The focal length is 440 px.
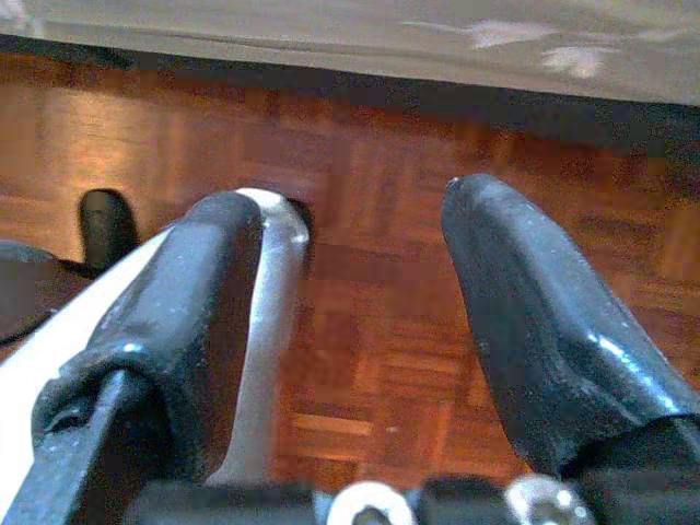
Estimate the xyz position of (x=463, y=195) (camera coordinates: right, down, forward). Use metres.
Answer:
(0.022, -0.013, 0.088)

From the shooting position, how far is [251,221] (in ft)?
0.280

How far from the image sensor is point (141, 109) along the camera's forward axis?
1.949ft

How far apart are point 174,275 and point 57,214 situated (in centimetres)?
68.1

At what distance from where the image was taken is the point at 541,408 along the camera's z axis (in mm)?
62

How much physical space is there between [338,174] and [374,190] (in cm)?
5.9

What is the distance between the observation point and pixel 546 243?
6.6 centimetres

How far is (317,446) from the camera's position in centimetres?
74.2

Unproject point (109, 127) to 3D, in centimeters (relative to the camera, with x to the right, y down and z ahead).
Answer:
(-33.8, -18.2, 59.5)

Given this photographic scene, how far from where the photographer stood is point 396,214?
666 millimetres

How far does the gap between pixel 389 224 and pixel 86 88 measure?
46.4 centimetres

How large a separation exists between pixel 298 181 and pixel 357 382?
34.3 cm

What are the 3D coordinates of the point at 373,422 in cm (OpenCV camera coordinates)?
(3.6, 28.2, 74.4)

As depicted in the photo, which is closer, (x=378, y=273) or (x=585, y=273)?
(x=585, y=273)

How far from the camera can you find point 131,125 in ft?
1.960

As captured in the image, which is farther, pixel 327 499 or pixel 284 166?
pixel 284 166

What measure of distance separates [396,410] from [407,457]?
9.7cm

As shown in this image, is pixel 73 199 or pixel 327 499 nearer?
pixel 327 499

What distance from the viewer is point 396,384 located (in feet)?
2.403

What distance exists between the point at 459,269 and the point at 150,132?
0.621 m

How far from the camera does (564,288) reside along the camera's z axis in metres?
0.060
